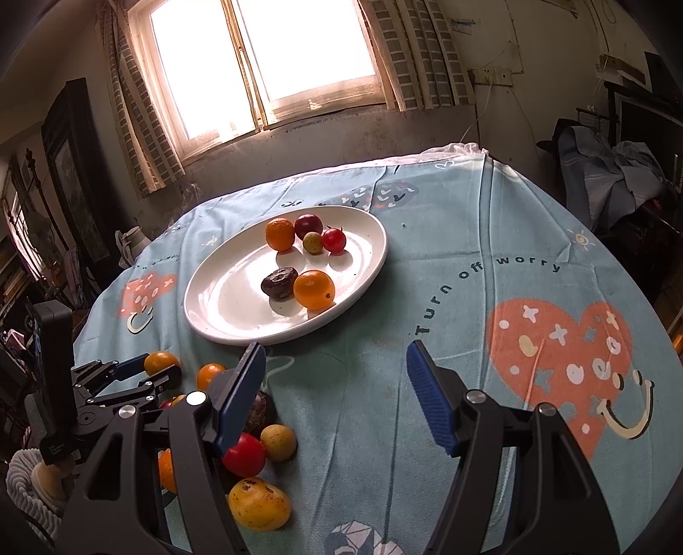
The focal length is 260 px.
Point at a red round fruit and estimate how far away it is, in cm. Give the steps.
Pixel: (309, 222)
Edges: (294, 230), (321, 221)
Size in the image = sqrt((321 - 294)**2 + (230 - 221)**2) = 28 px
True size ~ 3.8 cm
Depth = focal length * true size / size in the image = 260 * 3.8 / 28 = 35.3 cm
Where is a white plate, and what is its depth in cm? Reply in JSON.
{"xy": [229, 309], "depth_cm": 29.2}
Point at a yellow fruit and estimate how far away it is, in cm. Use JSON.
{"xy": [278, 440], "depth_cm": 14.6}
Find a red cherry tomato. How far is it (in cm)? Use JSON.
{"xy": [245, 459], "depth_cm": 12.5}
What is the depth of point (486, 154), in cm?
46.8
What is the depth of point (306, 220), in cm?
35.0
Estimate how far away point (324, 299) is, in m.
0.24
